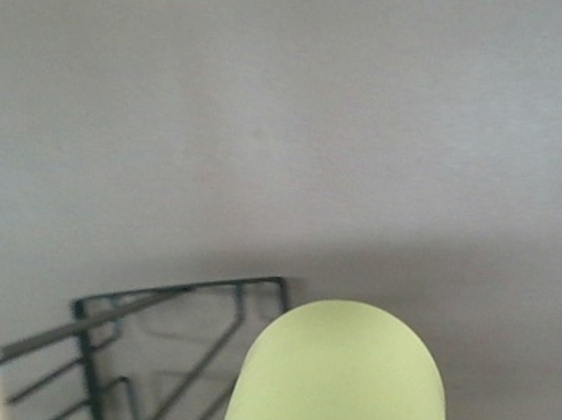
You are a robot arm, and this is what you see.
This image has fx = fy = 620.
Q: Looking at this photo, what's the depth of the spot at (530, 156)? Roughly is fine.
A: around 33cm
Q: Looking at this photo, what's the depth of the spot at (253, 323)? Roughly is fine.
A: around 37cm
Q: Judging from the image, how far is the spot at (253, 323) from the spot at (451, 196)? Roughly is fine.
A: around 14cm
Q: Which is closer to the camera if you compare the spot at (0, 395) and the spot at (327, 266)?
A: the spot at (0, 395)
